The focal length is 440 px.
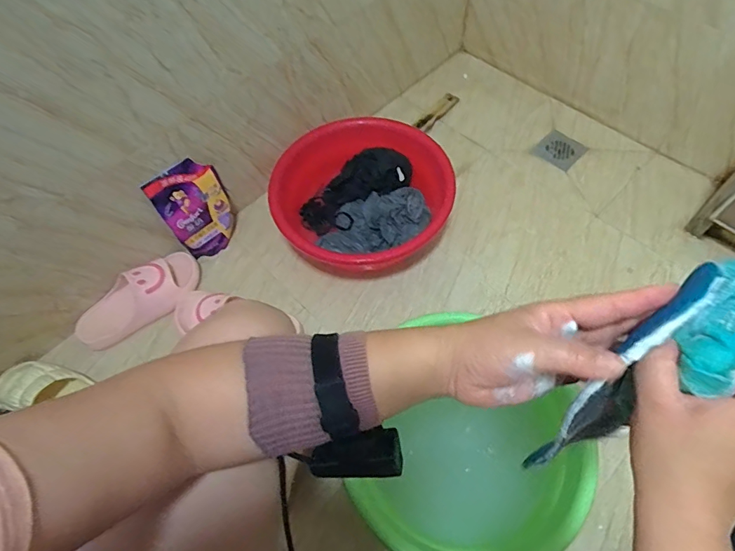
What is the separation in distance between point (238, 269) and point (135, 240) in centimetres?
20.5

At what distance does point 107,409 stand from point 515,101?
45.95 inches

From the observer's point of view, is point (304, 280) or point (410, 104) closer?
point (304, 280)

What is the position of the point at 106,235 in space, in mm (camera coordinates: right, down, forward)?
(-486, -74, 826)

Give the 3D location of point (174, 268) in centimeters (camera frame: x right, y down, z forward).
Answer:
(-39.9, -1.4, 91.7)

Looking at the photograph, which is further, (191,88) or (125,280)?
(125,280)

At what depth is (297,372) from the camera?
1.028 ft

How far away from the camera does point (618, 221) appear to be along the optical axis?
92.9 cm

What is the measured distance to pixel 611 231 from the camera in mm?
909

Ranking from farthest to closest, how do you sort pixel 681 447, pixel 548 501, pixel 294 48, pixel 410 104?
1. pixel 410 104
2. pixel 294 48
3. pixel 548 501
4. pixel 681 447

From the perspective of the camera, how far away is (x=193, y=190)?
0.866m

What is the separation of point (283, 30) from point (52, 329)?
717 mm

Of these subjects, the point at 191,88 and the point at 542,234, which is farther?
the point at 542,234

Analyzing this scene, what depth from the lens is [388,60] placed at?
1100 mm

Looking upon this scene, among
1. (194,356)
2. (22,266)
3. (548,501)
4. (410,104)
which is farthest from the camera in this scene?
(410,104)

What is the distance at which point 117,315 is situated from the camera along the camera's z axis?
0.885 m

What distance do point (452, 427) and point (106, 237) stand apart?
0.711m

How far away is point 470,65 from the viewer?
3.971 feet

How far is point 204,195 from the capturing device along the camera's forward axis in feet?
2.892

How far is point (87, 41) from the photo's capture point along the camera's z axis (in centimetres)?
63.3

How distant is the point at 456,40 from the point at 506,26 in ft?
0.429

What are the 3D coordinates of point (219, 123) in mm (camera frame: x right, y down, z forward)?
(-293, -303, 877)

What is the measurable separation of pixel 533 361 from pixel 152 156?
2.557ft
